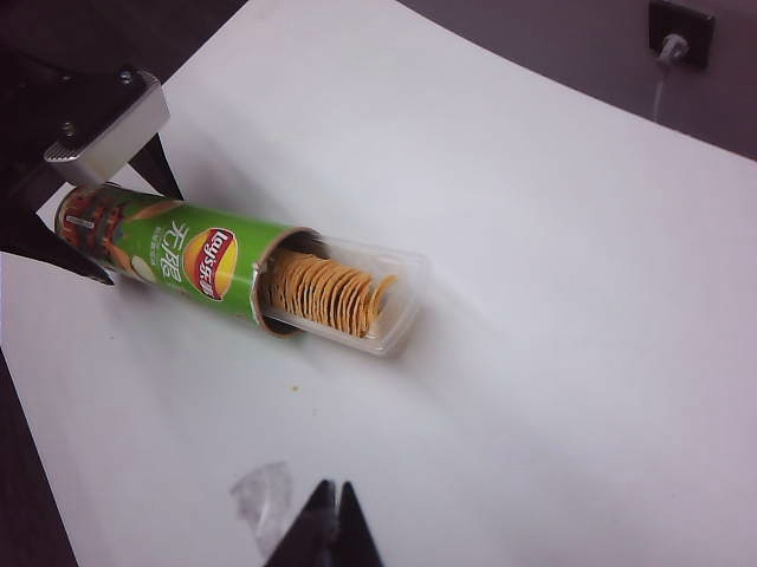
**How far forward must the end effector still travel before its fingertips draw level with the stacked chips @ (x=324, y=291)?**
Around 186 mm to go.

**Align with the stacked chips @ (x=324, y=291): left or right?**
My answer: left.

**How much more must the gripper move forward for its fingers to be level with the tub @ (x=179, y=261)?**
Approx. 220 mm.

